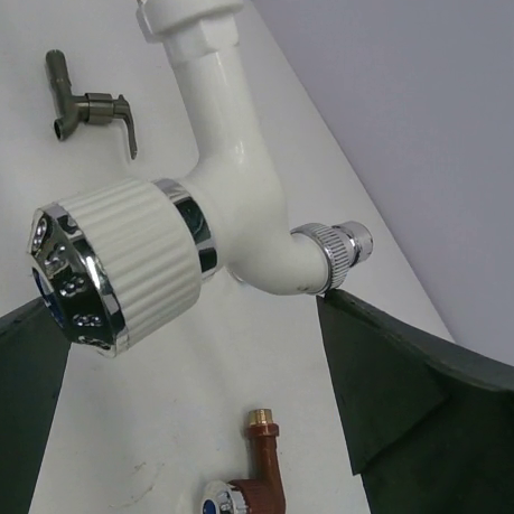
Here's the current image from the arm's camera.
In a straight line, how far is the short white pipe fitting at pixel column 188, row 15 from the fingertips? (Unit: centimetres) -> 8.7
